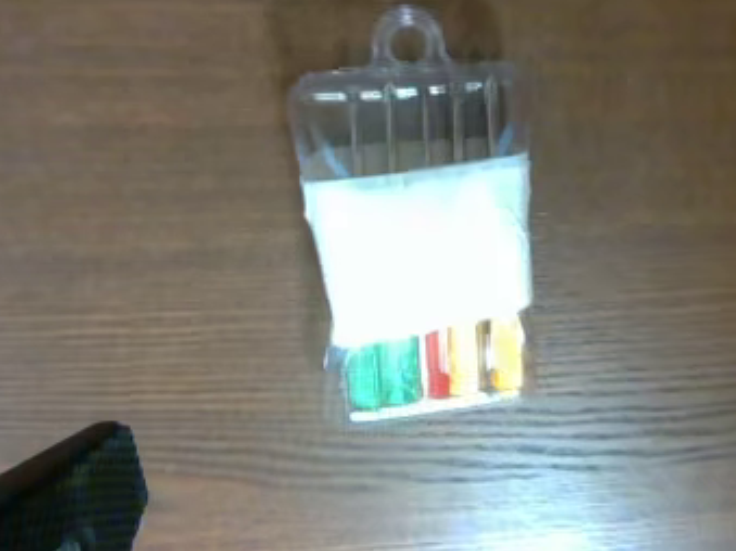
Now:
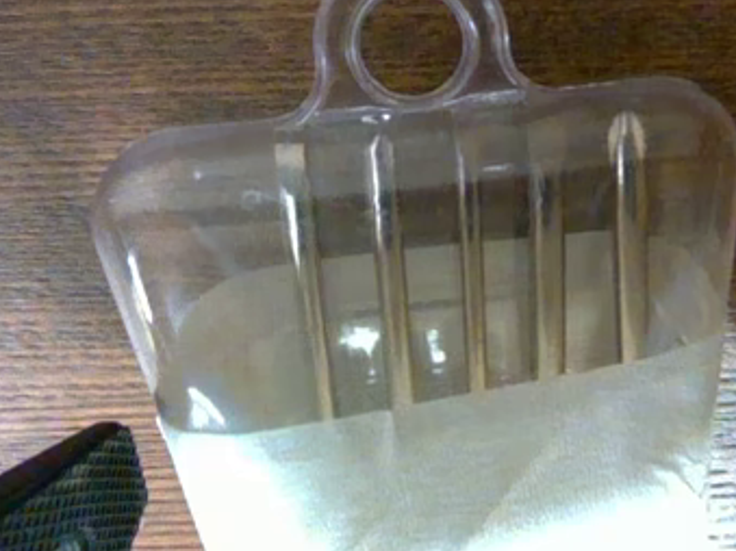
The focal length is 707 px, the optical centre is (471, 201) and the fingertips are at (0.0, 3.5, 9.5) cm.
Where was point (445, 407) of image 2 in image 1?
[422, 173]
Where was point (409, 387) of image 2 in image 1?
[408, 169]
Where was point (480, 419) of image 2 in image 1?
[436, 178]
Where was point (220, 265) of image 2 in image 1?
[338, 117]
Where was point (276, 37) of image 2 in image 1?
[341, 45]
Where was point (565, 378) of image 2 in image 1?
[466, 164]
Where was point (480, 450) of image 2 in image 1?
[435, 190]
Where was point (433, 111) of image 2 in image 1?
[420, 63]
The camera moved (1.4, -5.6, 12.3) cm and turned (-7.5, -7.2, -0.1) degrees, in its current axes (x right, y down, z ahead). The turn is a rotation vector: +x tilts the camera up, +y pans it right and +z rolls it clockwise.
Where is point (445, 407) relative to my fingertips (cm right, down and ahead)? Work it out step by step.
Match in image 1: (422, 173)
Lens distortion: small
Corrected for the turn = (422, 173) rotated by (7.5, 7.2, 0.1) degrees = (511, 79)
Shift in y = 79 − 407 = -328 px
Pixels from centre = 79 − 201 = -122 px
Depth = (focal length × move down − pixels from centre × move ahead) ÷ shift = (707 × (-5.6) − (-122) × 12.3) ÷ (-328) = (-3959.2 − (-1500.6)) ÷ (-328) = -2458.6 ÷ (-328) = 7.5 cm
Right of the camera = (x − centre x) × depth ÷ focal length = (445 − 471) × 7.5 ÷ 707 = -0.3 cm
Down from the camera = (y − centre y) × depth ÷ focal length = (407 − 201) × 7.5 ÷ 707 = 2.2 cm
Offset = (right, down, depth) − fingertips = (-0.3, 2.2, 7.5) − (0.0, 3.5, 9.5) = (-0.3, -1.3, -2.0) cm
Between the fingers? no
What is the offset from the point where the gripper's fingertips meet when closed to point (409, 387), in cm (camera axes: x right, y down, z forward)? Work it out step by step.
Match in image 1: (408, 169)
Lens distortion: small
Corrected for the turn = (408, 169) rotated by (7.5, 7.2, 0.1) degrees = (497, 75)
Shift in y = 75 − 387 = -312 px
Pixels from centre = 75 − 201 = -126 px
Depth = (focal length × move down − pixels from centre × move ahead) ÷ shift = (707 × (-5.6) − (-126) × 12.3) ÷ (-312) = (-3959.2 − (-1549.8)) ÷ (-312) = -2409.4 ÷ (-312) = 7.7 cm
Right of the camera = (x − centre x) × depth ÷ focal length = (409 − 471) × 7.7 ÷ 707 = -0.7 cm
Down from the camera = (y − centre y) × depth ÷ focal length = (387 − 201) × 7.7 ÷ 707 = 2.0 cm
Offset = (right, down, depth) − fingertips = (-0.7, 2.0, 7.7) − (0.0, 3.5, 9.5) = (-0.7, -1.5, -1.8) cm
Between the fingers? no
